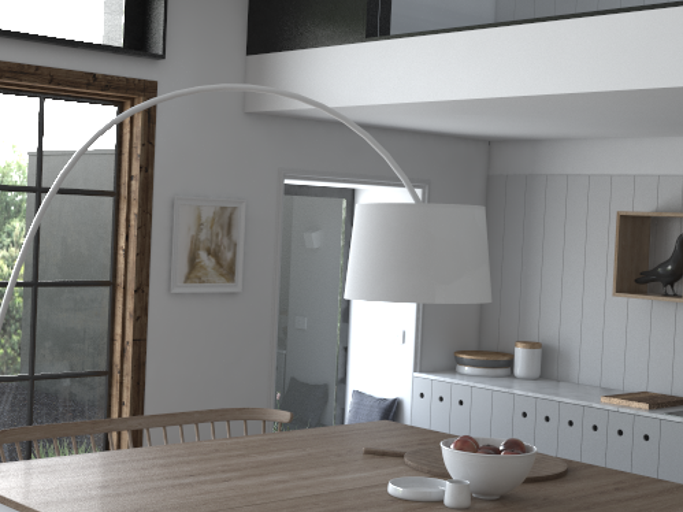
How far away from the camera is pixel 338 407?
7.51 metres

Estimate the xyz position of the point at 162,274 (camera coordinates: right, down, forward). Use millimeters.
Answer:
(-869, 90, 5876)

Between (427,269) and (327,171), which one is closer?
(427,269)

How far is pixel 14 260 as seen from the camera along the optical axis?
551 cm

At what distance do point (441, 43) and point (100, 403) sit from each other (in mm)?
2371

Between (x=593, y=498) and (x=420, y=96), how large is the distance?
6.63 ft

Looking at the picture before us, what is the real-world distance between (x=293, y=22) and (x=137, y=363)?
1806 mm

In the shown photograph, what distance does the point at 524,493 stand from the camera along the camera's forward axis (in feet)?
13.1

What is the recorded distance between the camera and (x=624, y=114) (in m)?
5.37

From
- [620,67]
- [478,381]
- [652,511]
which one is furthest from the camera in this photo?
[478,381]

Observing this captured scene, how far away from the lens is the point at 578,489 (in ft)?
13.4

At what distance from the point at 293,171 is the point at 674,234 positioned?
206 cm

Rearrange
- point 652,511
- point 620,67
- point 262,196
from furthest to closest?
point 262,196, point 620,67, point 652,511

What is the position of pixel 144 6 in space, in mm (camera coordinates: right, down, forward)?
(-956, -1206, 5856)

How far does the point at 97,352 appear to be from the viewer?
229 inches

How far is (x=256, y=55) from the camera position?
608 centimetres

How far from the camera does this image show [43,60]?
17.7 ft

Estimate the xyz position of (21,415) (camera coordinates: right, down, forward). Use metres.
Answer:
(-1.47, 0.73, 5.58)

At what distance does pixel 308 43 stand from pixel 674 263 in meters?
2.20

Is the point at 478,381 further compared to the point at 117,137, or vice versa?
the point at 478,381

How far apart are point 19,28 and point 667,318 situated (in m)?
3.63

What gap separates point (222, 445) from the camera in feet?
15.1

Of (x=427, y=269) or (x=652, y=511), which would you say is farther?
(x=652, y=511)
